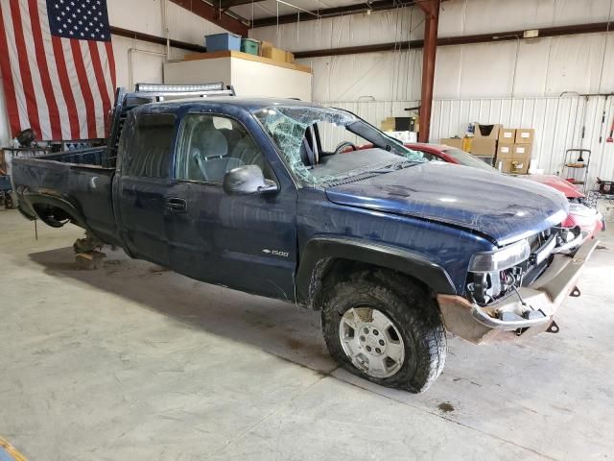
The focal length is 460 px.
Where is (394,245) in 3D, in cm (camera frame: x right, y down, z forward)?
(46, 8, 239)

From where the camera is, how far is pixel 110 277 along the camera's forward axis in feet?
15.8

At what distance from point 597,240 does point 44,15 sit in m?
11.1

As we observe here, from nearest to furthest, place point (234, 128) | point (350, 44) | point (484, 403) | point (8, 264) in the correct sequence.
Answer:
point (484, 403) < point (234, 128) < point (8, 264) < point (350, 44)

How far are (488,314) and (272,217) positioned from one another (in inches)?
52.7

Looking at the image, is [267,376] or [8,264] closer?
[267,376]

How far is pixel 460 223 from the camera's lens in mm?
2260

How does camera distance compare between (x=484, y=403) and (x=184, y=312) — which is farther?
(x=184, y=312)

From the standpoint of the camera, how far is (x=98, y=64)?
10.8m

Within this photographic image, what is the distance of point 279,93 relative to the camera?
12828 millimetres

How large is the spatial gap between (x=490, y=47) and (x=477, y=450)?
10861 millimetres

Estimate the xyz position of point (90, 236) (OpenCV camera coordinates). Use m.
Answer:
(-2.38, 0.07, 5.07)

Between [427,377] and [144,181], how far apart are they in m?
2.44

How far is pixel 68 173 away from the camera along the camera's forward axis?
14.1 ft

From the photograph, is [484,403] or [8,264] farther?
[8,264]

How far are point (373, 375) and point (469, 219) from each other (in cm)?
113

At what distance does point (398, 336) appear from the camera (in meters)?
2.61

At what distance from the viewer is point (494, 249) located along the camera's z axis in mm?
2172

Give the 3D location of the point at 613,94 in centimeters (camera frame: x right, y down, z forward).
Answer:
(653, -289, 981)

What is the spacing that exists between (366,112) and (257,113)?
34.9 ft

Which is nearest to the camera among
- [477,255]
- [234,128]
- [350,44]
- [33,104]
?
[477,255]

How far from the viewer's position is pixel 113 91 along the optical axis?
37.1ft

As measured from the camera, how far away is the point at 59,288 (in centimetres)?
446
